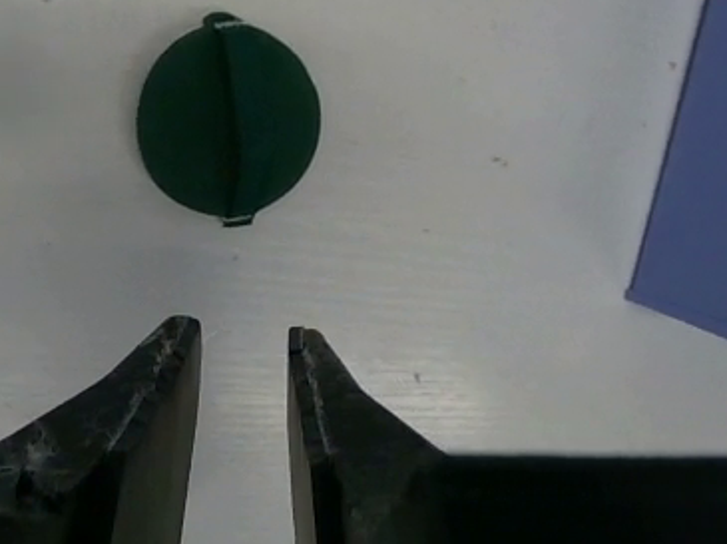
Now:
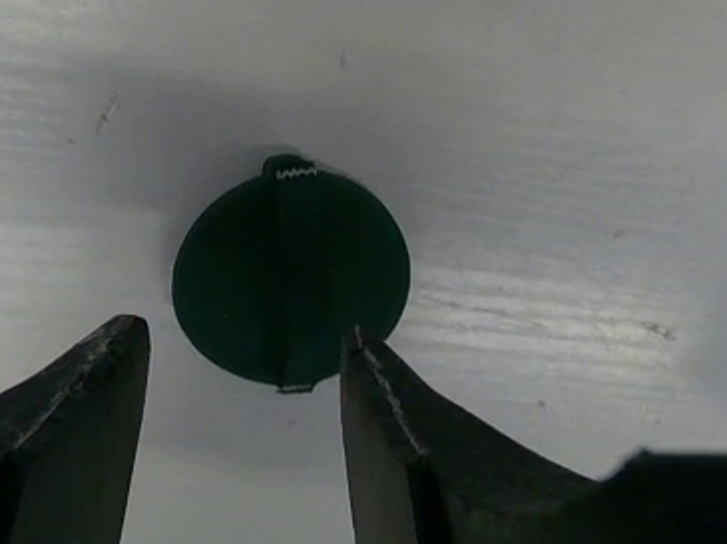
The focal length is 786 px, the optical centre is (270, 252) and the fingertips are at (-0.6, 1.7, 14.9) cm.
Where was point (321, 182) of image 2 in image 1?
[249, 34]
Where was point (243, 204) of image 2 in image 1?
[191, 51]
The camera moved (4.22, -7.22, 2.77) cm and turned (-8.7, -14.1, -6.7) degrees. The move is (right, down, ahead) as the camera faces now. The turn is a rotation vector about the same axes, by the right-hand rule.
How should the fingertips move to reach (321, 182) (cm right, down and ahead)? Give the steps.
Same point in image 1: (249, 34)
Lens distortion: small
With the camera's turn undone = (249, 34) rotated by (8.7, 14.1, 6.7) degrees = (485, -99)
Parallax in y = -99 - 182 = -281 px
Pixels from centre = -99 - 252 = -351 px
Depth = (focal length · move down - pixels from centre · move ahead) / parallax = (786 · (-7.22) - (-351) · 2.77) / (-281) = (-5674.92 - (-972.27)) / (-281) = -4702.65 / (-281) = 16.7 cm
Right of the camera = (x - centre x) · depth / focal length = (321 - 270) · 16.7 / 786 = 1.1 cm
Down from the camera = (y - centre y) · depth / focal length = (182 - 252) · 16.7 / 786 = -1.5 cm
From the fingertips = (right, down, depth) - fingertips = (1.1, -1.5, 16.7) - (-0.6, 1.7, 14.9) = (1.7, -3.2, 1.8) cm
Between the fingers? no
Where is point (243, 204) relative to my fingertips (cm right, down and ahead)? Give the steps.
Same point in image 1: (191, 51)
Lens distortion: small
With the camera's turn undone = (191, 51) rotated by (8.7, 14.1, 6.7) degrees = (419, -82)
Parallax in y = -82 - 204 = -286 px
Pixels from centre = -82 - 252 = -334 px
Depth = (focal length · move down - pixels from centre · move ahead) / parallax = (786 · (-7.22) - (-334) · 2.77) / (-286) = (-5674.92 - (-925.18)) / (-286) = -4749.74 / (-286) = 16.6 cm
Right of the camera = (x - centre x) · depth / focal length = (243 - 270) · 16.6 / 786 = -0.6 cm
Down from the camera = (y - centre y) · depth / focal length = (204 - 252) · 16.6 / 786 = -1.0 cm
From the fingertips = (right, down, depth) - fingertips = (-0.6, -1.0, 16.6) - (-0.6, 1.7, 14.9) = (0.0, -2.7, 1.7) cm
Between the fingers? no
